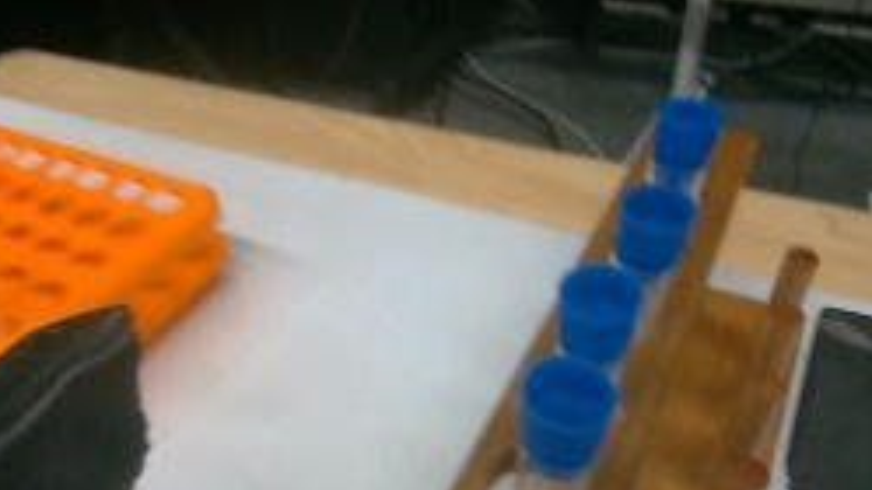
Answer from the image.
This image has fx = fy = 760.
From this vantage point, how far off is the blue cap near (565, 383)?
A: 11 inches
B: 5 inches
B
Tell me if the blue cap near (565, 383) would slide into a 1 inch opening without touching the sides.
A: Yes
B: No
A
